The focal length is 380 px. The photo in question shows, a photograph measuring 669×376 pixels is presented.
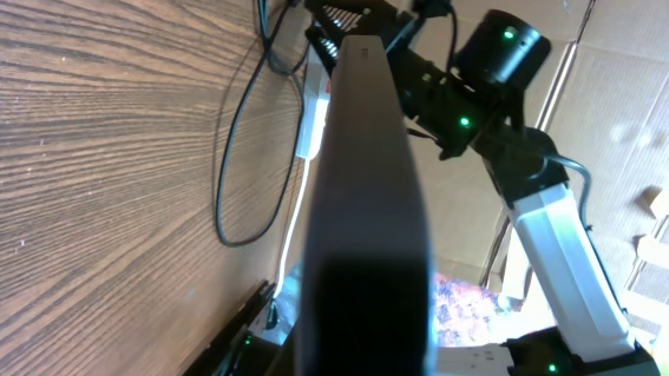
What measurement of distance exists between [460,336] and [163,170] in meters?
0.977

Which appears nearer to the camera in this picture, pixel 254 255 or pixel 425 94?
pixel 425 94

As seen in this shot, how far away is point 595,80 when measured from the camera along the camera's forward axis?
2.674ft

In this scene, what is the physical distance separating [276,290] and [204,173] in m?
0.362

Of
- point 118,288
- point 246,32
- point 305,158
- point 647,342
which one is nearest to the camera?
point 118,288

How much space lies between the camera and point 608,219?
0.871 meters

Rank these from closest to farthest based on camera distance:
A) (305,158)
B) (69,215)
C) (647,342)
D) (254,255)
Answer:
(69,215)
(254,255)
(305,158)
(647,342)

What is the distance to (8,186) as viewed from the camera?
0.172 m

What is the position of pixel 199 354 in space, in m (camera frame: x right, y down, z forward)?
(-0.159, 0.196, 0.447)

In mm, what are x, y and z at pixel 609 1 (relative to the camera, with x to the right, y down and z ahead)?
(561, -381, 780)

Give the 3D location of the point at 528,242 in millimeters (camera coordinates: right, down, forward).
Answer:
(187, 53, 371)

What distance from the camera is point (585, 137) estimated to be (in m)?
0.843

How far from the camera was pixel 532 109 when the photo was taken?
33.76 inches

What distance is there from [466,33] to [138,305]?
2.755 ft

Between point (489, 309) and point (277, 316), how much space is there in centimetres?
60.9

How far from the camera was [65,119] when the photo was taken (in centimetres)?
19.0

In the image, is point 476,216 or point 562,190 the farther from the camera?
point 476,216

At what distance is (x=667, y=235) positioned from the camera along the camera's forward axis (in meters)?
0.851

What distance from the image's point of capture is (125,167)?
0.242 m

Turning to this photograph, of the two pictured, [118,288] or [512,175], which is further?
[512,175]

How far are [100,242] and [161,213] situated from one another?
59 mm

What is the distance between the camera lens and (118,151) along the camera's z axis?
23.2 centimetres

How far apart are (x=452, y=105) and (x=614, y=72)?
2.215 feet
